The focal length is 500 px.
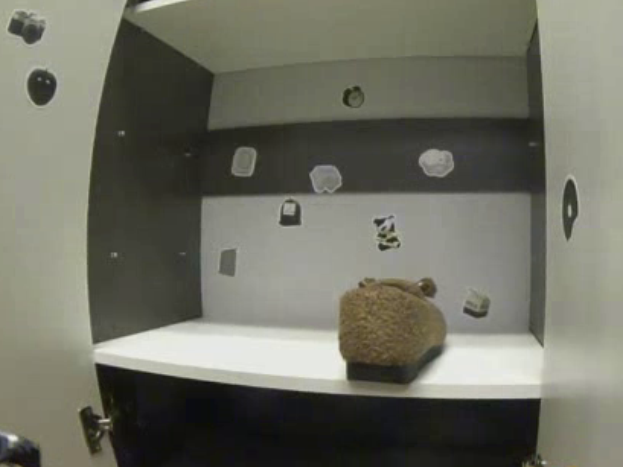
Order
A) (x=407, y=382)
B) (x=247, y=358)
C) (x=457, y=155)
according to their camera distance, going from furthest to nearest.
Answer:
(x=457, y=155) > (x=247, y=358) > (x=407, y=382)

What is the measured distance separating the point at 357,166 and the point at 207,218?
9.67 inches

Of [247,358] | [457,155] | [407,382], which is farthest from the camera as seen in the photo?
[457,155]

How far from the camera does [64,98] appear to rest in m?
0.436

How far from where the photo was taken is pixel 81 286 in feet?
1.583

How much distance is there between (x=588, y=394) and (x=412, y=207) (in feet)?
1.486

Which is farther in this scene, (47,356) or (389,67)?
(389,67)

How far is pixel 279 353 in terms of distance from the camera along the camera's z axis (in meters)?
0.505

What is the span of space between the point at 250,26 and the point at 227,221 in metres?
0.319

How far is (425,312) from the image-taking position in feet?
1.322

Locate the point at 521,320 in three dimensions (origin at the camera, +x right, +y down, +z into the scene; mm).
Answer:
(274, 131, 587)

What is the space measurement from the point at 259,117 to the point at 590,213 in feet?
1.868

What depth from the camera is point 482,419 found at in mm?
597

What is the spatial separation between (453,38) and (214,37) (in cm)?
30.9

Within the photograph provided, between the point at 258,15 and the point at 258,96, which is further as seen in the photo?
the point at 258,96

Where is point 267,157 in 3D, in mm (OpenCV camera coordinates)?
(-68, -125, 705)

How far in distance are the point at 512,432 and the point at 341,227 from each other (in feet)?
1.335

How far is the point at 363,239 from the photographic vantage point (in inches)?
25.93

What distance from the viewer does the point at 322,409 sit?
26.48 inches

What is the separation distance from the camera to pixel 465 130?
24.17 inches

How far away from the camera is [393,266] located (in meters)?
0.645

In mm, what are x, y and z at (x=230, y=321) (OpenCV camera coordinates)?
(-126, 148, 721)

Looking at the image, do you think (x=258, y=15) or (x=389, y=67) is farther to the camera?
(x=389, y=67)
